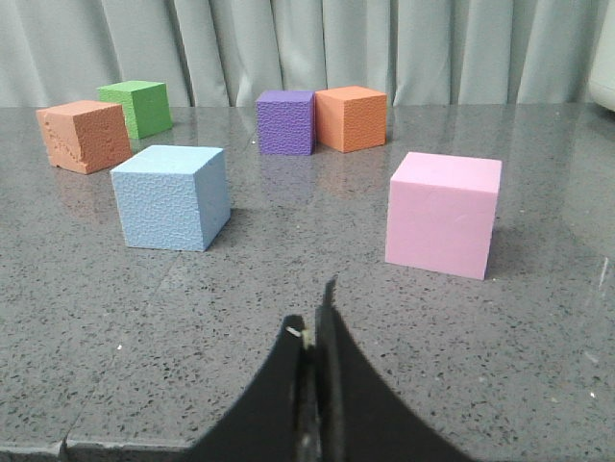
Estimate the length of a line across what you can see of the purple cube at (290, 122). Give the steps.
Physical size ≈ 6.2 cm
Edge pixels: (258, 122), (313, 122)
Apparent size = 313 - 258 = 55 px
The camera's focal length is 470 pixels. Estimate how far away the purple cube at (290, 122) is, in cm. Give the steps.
Distance = focal length * physical size / apparent size = 470 * 6.2 / 55 = 53.0 cm
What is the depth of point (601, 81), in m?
0.616
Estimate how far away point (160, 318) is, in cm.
27.0
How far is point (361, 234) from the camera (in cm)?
35.5
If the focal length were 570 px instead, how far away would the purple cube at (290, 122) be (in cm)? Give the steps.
Distance = focal length * physical size / apparent size = 570 * 6.2 / 55 = 64.3 cm
